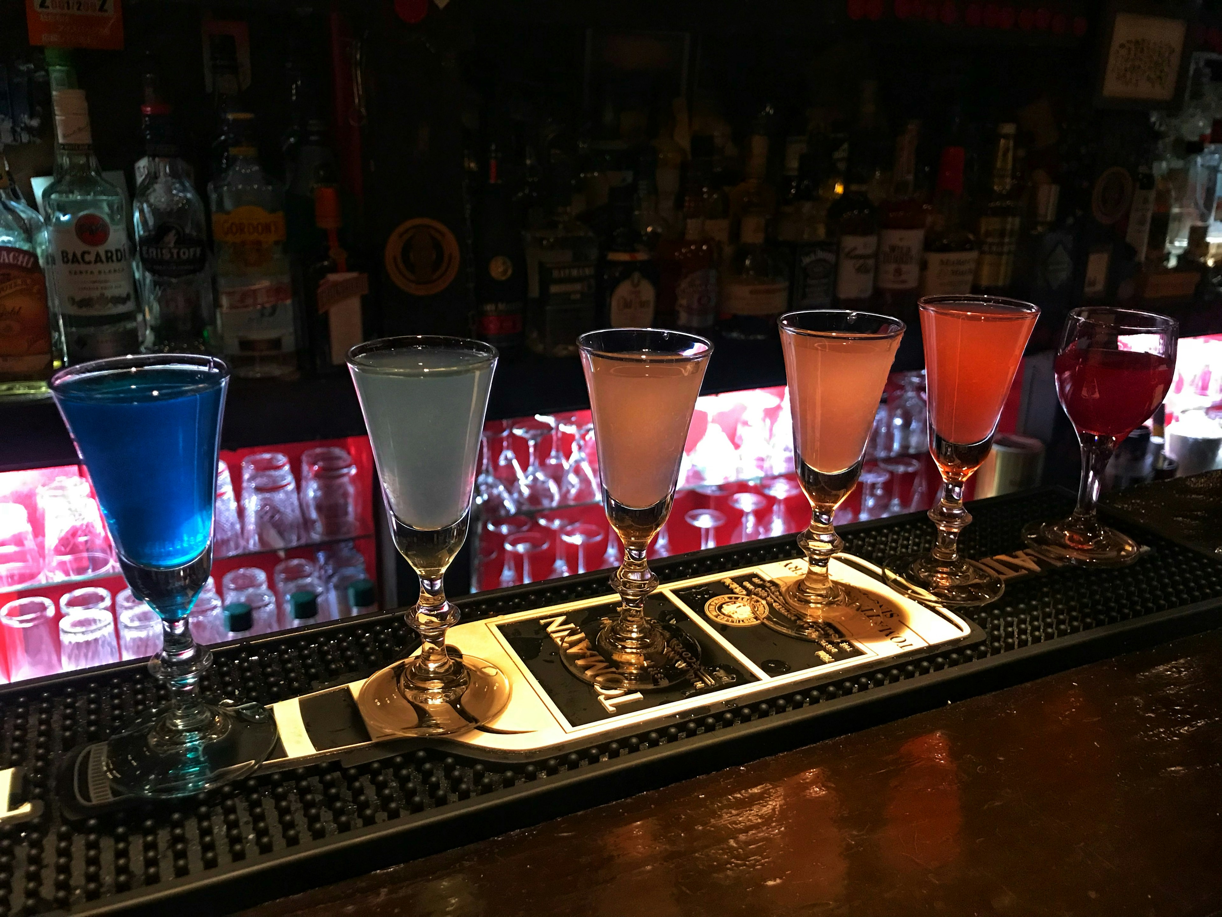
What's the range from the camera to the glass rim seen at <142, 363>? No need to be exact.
about 45 centimeters
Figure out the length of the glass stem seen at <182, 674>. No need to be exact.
about 4 centimeters
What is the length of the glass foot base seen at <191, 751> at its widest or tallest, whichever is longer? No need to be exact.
about 6 centimeters
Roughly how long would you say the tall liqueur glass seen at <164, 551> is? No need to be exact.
about 14 centimeters
